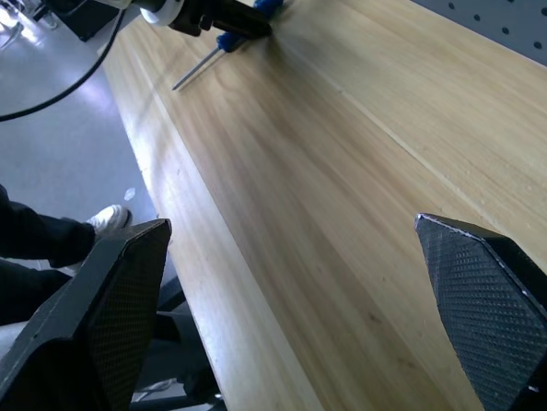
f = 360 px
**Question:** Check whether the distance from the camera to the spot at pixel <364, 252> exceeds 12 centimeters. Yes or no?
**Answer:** yes

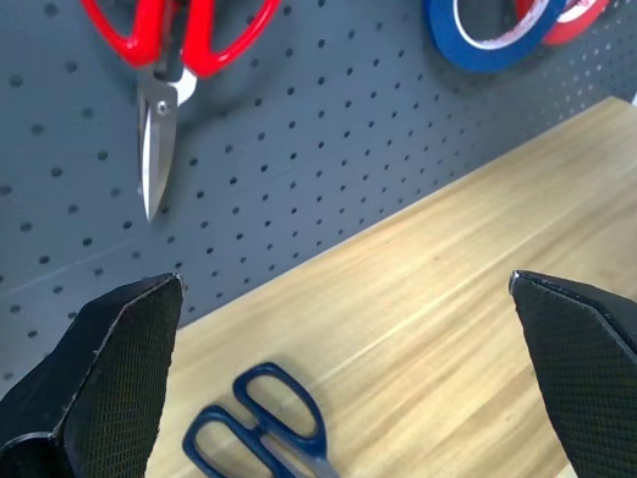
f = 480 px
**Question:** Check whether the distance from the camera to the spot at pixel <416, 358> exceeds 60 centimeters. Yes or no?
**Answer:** no

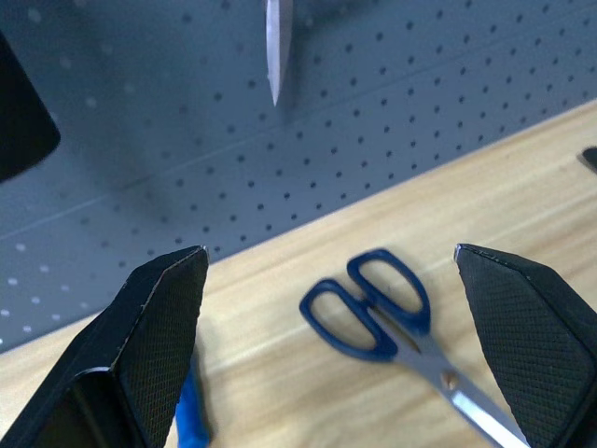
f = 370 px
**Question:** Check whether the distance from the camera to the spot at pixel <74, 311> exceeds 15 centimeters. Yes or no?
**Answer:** yes

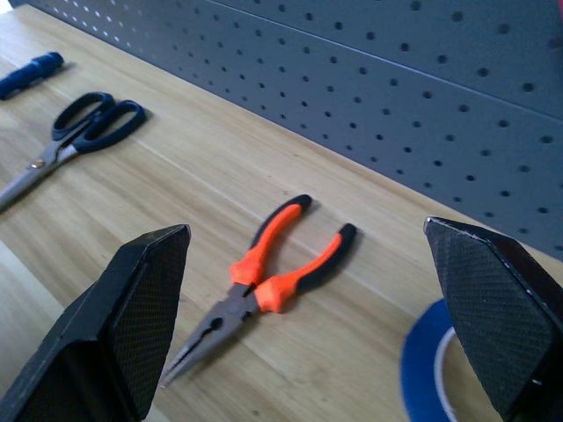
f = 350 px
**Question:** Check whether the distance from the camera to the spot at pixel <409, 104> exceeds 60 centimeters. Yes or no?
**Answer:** no

